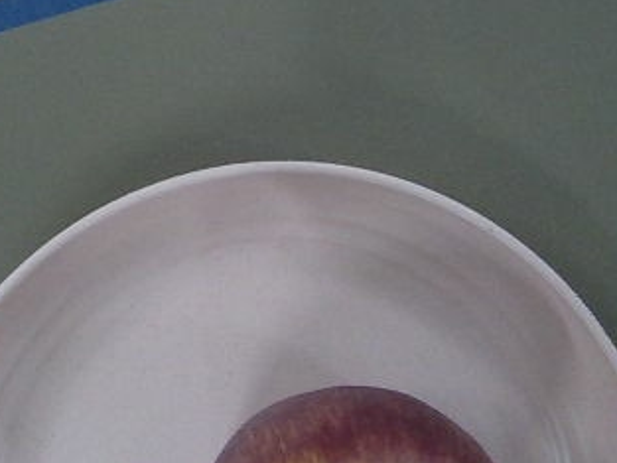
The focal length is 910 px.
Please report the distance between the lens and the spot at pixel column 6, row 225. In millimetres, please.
258 mm
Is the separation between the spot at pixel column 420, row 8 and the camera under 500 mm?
Yes
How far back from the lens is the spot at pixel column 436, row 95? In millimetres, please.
272 mm
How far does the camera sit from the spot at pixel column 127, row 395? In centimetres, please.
25.7 cm
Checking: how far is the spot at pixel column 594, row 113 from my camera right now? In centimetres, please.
27.8 cm
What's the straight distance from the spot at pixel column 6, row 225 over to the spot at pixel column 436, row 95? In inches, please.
5.2 in
